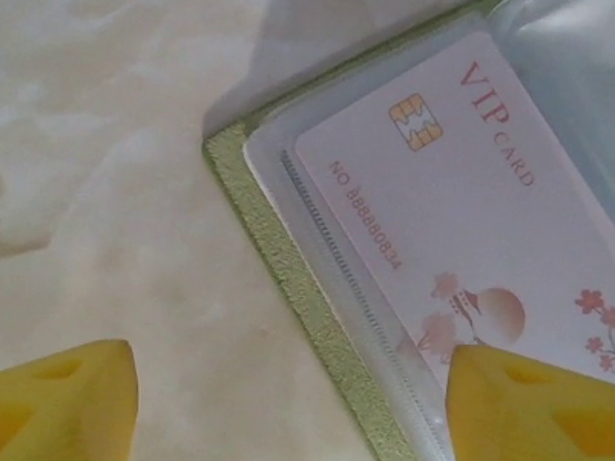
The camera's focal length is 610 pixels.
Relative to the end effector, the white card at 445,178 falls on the right.
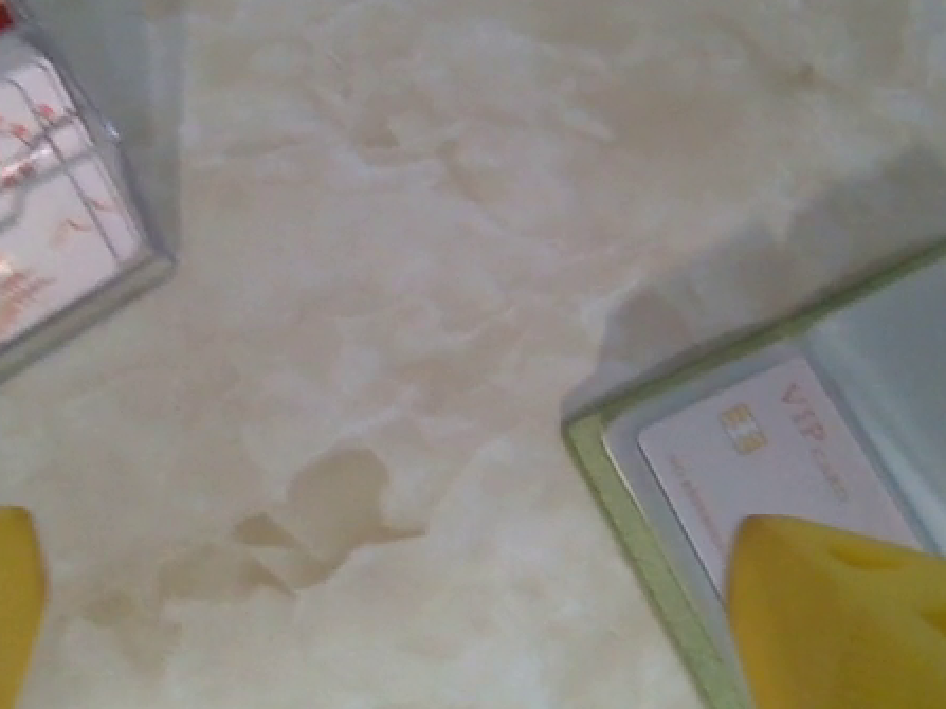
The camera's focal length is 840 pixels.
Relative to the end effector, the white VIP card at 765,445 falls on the right.
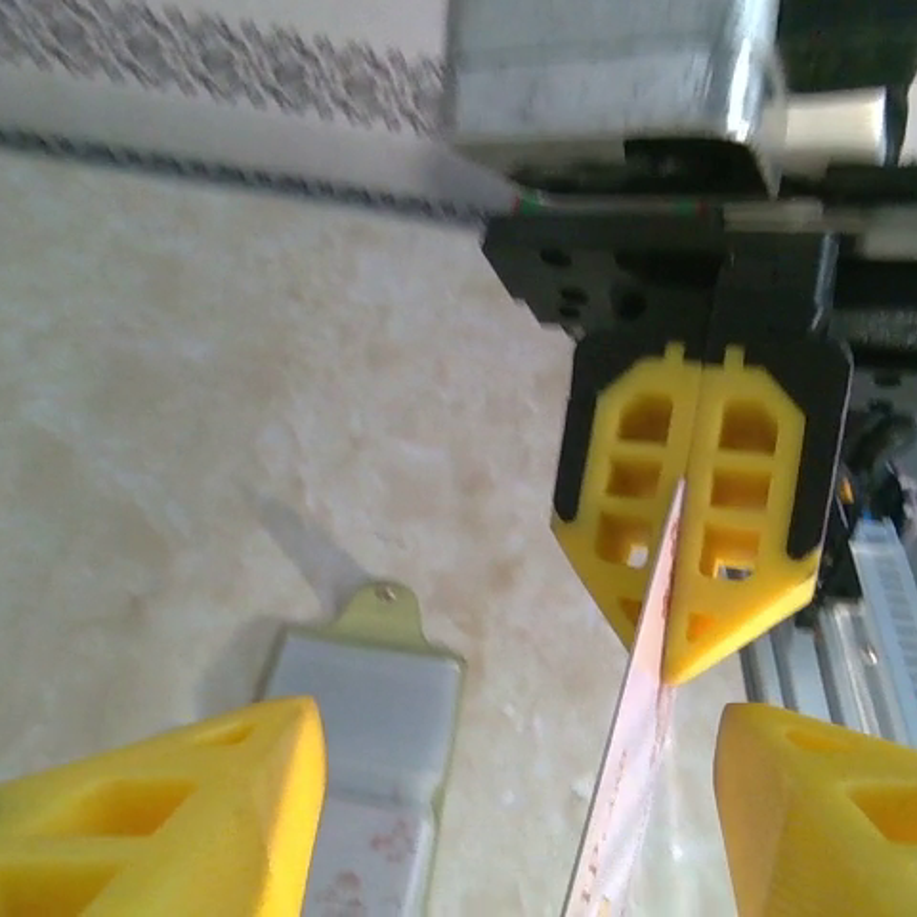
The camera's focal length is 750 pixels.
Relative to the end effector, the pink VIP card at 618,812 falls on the right.
